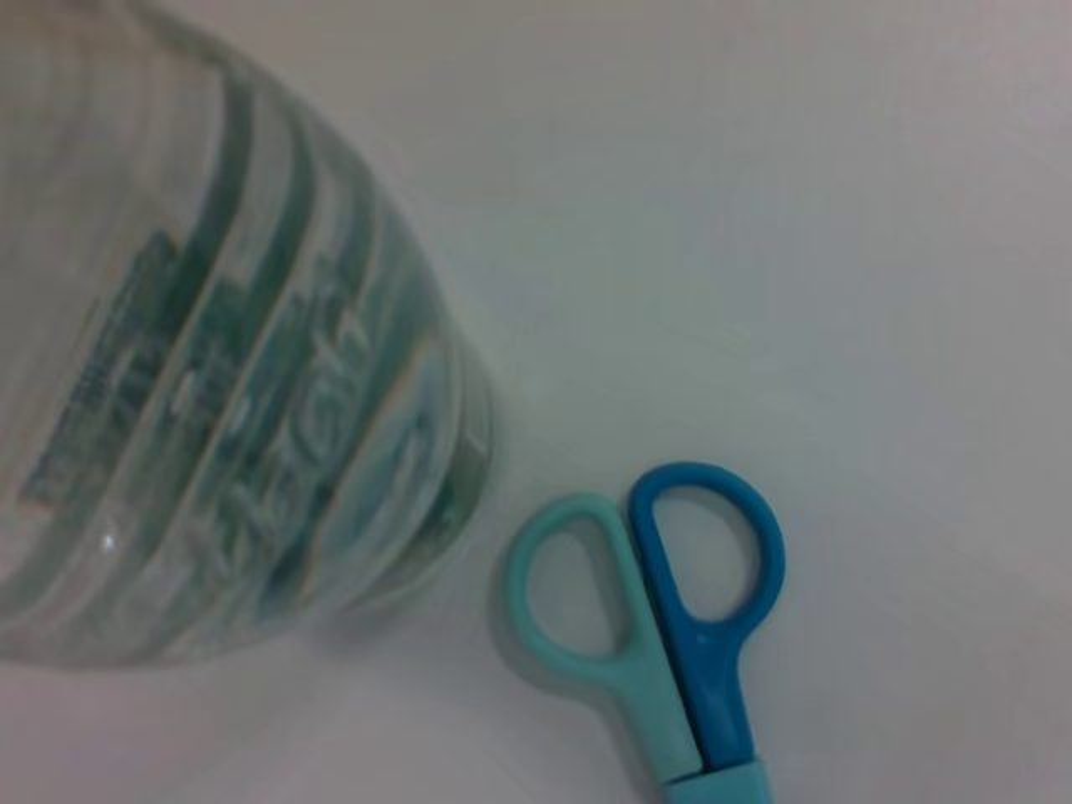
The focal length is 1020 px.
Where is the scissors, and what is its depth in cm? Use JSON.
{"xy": [675, 682], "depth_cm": 19.3}
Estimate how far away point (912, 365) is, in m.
0.20
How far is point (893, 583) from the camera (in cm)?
19.6
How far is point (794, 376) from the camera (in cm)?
20.3
